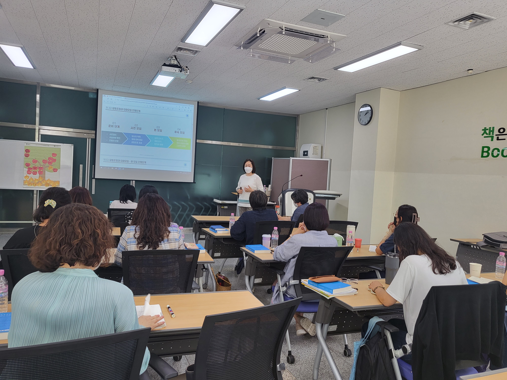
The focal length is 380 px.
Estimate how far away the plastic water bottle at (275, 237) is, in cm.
367.8
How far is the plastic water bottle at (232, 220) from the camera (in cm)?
465.3
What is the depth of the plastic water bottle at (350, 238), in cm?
371.3
